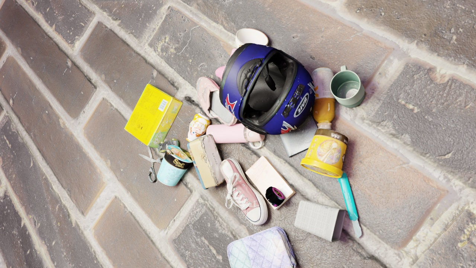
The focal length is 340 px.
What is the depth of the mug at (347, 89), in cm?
98.2
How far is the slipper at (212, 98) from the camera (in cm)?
118.4
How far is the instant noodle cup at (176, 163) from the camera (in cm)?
123.0
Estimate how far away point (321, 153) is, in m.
0.918
